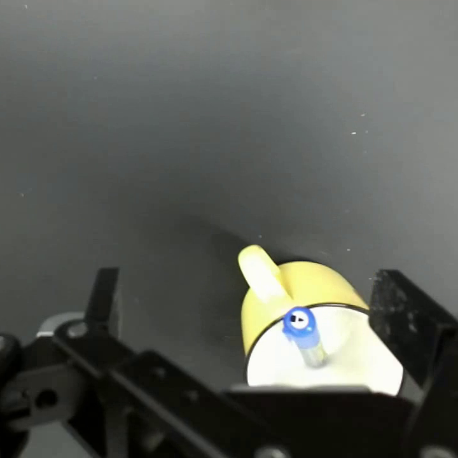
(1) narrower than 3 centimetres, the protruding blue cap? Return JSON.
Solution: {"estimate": true}
